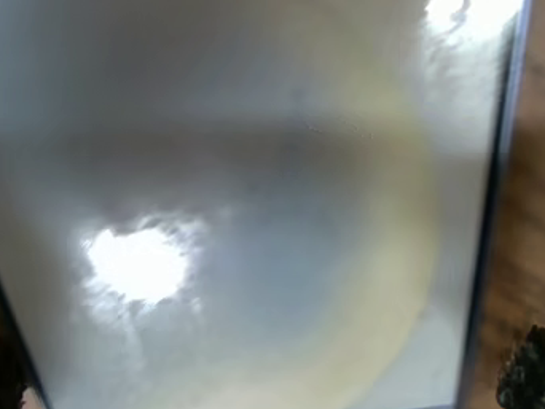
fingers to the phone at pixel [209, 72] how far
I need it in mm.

55 mm

